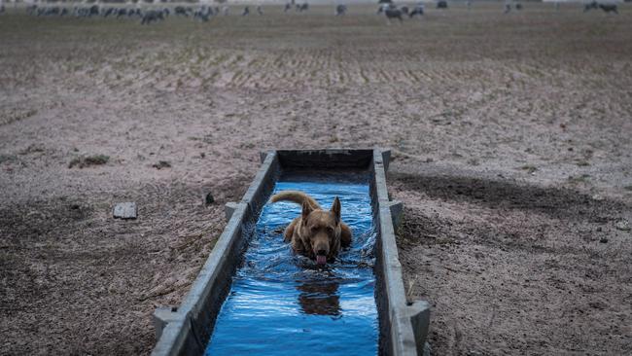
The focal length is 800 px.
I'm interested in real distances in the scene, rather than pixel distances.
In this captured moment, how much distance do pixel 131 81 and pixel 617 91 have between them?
11712mm

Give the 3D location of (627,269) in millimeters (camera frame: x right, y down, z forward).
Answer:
(2946, 869, 7555)

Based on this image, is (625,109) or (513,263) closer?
(513,263)

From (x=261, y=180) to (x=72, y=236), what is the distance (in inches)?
83.7

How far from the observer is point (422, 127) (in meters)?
14.0

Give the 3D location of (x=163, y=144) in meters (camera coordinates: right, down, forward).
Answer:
(-2.43, -0.54, 12.78)

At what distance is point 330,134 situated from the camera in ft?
43.6

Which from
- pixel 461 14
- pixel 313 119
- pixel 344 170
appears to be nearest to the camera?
pixel 344 170

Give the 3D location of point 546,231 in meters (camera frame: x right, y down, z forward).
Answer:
(2.50, 0.58, 8.65)

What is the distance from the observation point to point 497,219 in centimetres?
904

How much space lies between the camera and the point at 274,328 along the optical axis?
609 cm

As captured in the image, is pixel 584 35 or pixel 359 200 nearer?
pixel 359 200

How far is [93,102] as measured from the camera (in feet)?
56.4

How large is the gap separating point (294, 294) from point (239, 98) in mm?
10913

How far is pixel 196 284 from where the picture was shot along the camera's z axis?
5867mm

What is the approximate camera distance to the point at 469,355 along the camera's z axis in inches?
228

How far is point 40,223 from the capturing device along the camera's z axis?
893 cm

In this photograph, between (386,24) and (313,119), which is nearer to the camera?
(313,119)

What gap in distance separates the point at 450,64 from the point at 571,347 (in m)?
17.2

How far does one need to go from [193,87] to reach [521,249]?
12388mm

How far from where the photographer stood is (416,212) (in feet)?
29.8

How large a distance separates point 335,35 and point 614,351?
27.8 m

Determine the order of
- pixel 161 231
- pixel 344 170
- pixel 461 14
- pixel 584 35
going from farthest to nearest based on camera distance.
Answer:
pixel 461 14, pixel 584 35, pixel 344 170, pixel 161 231
